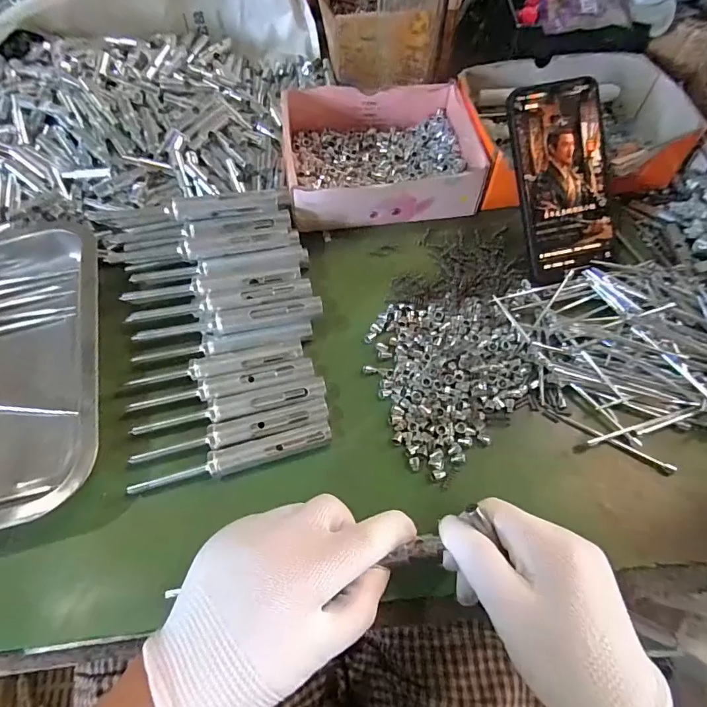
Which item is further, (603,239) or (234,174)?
(234,174)

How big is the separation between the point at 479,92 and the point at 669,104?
0.573 ft

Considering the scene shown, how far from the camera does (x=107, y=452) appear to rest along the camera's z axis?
327 millimetres

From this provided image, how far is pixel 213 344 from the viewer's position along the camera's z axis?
1.158 ft

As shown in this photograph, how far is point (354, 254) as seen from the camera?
41.1 centimetres

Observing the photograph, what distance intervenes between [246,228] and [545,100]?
0.271m

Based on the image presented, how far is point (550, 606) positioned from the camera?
0.214 m

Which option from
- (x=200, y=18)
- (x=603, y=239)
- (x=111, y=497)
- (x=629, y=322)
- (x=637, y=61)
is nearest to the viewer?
(x=111, y=497)

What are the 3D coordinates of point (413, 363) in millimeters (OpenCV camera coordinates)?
(48, 8, 351)

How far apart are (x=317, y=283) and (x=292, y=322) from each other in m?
0.062

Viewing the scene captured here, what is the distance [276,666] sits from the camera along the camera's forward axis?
210mm

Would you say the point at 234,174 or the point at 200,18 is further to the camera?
the point at 200,18

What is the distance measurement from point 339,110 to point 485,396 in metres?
0.320

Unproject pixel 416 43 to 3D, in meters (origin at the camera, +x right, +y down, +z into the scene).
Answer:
(0.064, -0.313, 0.444)

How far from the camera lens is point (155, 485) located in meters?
0.306

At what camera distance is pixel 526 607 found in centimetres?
21.8

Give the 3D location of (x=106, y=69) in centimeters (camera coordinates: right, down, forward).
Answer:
(-25.6, -29.4, 45.4)

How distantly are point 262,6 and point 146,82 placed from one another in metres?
0.184

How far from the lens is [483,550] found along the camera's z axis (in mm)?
236

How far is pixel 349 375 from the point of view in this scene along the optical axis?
35.5 cm

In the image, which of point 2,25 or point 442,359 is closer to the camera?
point 442,359

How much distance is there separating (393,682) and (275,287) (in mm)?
343

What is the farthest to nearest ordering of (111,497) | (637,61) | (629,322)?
1. (637,61)
2. (629,322)
3. (111,497)
